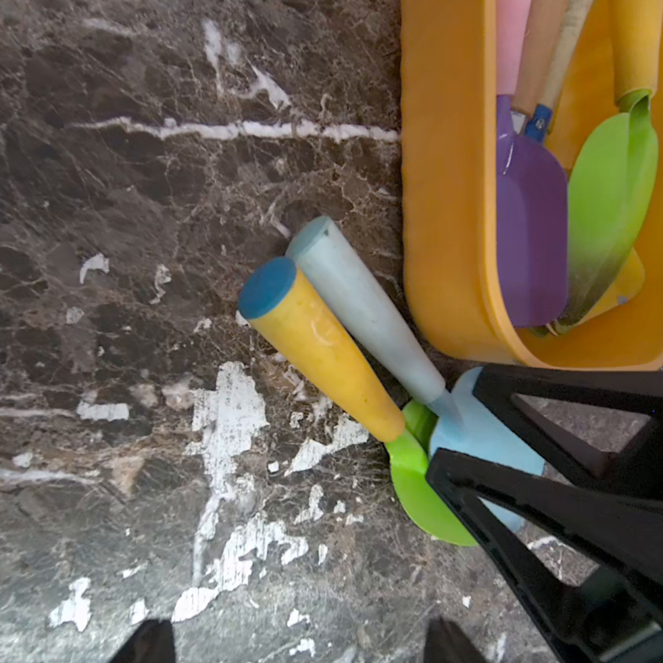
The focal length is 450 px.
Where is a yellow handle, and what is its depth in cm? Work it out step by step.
Pixel: (301, 328)
Opposite edges: (302, 375), (349, 335)
Span in pixels = √((349 − 302)² + (375 − 335)²) = 62 px
True span ≈ 2.3 cm
Distance from the camera = focal length × true span ÷ span in pixels = 450 × 2.3 ÷ 62 = 16.7 cm
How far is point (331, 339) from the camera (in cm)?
16.9
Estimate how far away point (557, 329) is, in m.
0.253
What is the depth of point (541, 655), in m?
0.308
